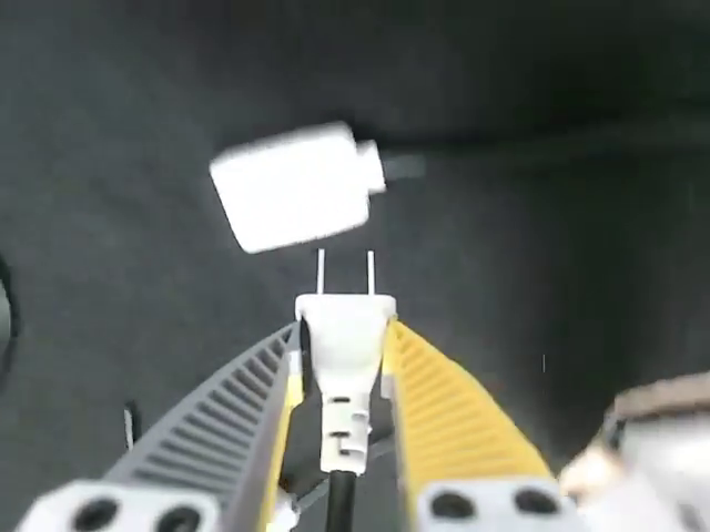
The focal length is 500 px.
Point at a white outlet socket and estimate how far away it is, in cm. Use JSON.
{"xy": [294, 188], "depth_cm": 18.0}
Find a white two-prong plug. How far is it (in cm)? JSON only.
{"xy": [343, 317], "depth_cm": 12.7}
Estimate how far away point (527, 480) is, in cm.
7.6
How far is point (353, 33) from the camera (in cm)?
17.2
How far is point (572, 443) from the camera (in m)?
0.24
